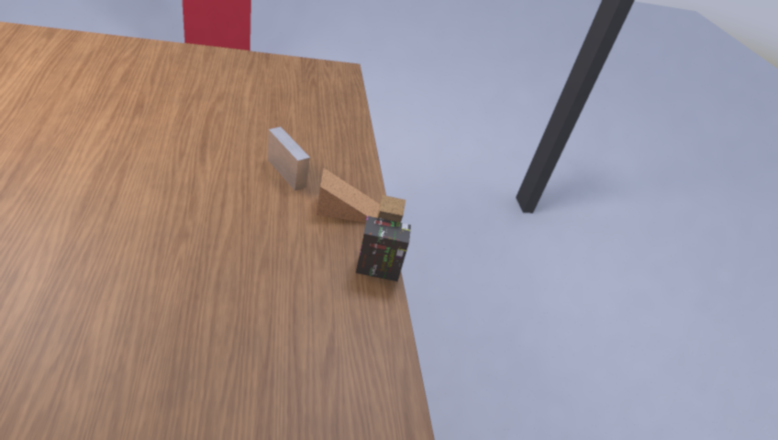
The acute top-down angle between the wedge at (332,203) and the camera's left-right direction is 1 deg.
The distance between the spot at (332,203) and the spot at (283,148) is 177 mm.
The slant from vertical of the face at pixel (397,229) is 90 deg.
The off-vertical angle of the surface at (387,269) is 0 deg.
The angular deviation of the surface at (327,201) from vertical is 0 deg.
